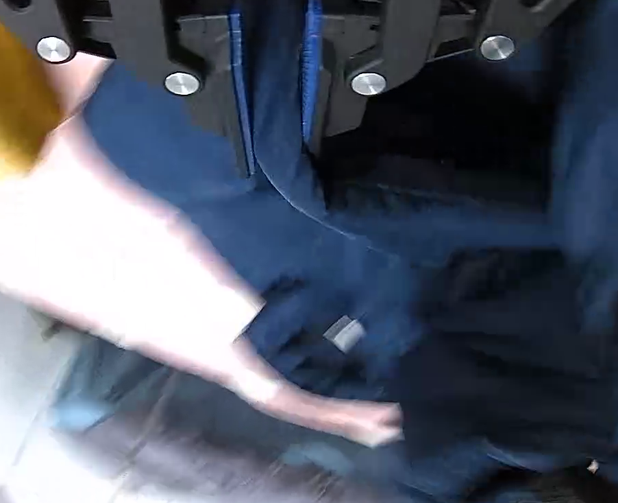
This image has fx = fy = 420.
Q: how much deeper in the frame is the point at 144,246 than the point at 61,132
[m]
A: The distance from the camera to the point at 144,246 exceeds that to the point at 61,132 by 0.086 m.
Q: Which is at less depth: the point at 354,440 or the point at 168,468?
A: Comparing the point at 354,440 with the point at 168,468, the nearer to the camera is the point at 168,468.
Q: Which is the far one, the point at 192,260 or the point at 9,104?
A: Between the point at 192,260 and the point at 9,104, the more distant from the lens is the point at 192,260.
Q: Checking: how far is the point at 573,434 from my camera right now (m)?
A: In this image, the depth of the point at 573,434 is roughly 0.142 m.
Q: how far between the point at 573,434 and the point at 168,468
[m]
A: Measured point to point, the point at 573,434 and the point at 168,468 are 0.891 m apart.
